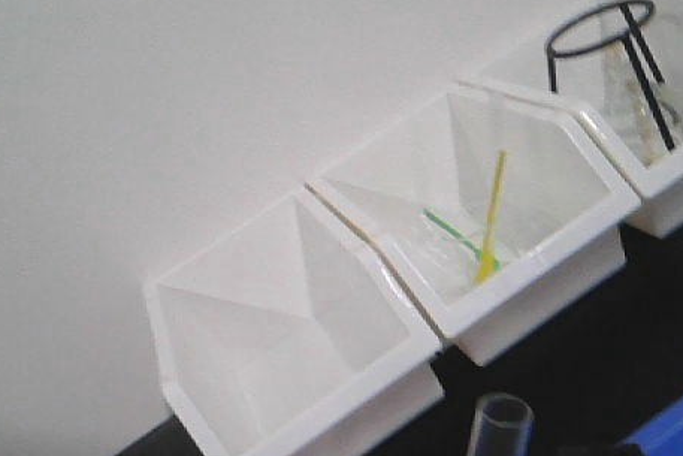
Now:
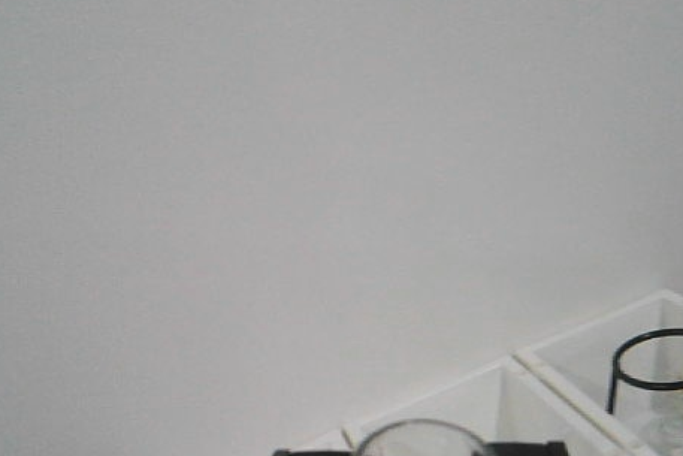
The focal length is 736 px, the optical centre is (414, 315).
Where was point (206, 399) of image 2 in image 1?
[164, 168]
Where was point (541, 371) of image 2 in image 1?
[484, 84]
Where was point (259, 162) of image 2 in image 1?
out of view
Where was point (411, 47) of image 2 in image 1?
out of view
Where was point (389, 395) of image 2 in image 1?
[343, 142]
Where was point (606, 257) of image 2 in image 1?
out of view
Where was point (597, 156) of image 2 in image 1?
out of view
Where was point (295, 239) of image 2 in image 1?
out of view
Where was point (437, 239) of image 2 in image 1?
out of view
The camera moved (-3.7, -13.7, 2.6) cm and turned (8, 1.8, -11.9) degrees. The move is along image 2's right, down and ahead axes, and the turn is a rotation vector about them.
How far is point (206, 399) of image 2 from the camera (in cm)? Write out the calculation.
Same point in image 1: (164, 168)
Lens distortion: small
Corrected for the turn = (164, 168) rotated by (-8, -1.8, 11.9) degrees = (169, 221)
Shift in y = 221 - 399 = -178 px
Pixels from centre = 221 - 315 = -94 px
Depth = (focal length * move down - pixels from centre * move ahead) / shift = (736 * (-13.7) - (-94) * 2.6) / (-178) = (-10083.2 - (-244.4)) / (-178) = -9838.8 / (-178) = 55.3 cm
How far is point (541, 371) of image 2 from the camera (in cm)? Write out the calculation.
Same point in image 1: (484, 84)
Lens distortion: small
Corrected for the turn = (484, 84) rotated by (-8, -1.8, 11.9) degrees = (493, 209)
Shift in y = 209 - 371 = -162 px
Pixels from centre = 209 - 315 = -106 px
Depth = (focal length * move down - pixels from centre * move ahead) / shift = (736 * (-13.7) - (-106) * 2.6) / (-162) = (-10083.2 - (-275.6)) / (-162) = -9807.6 / (-162) = 60.5 cm
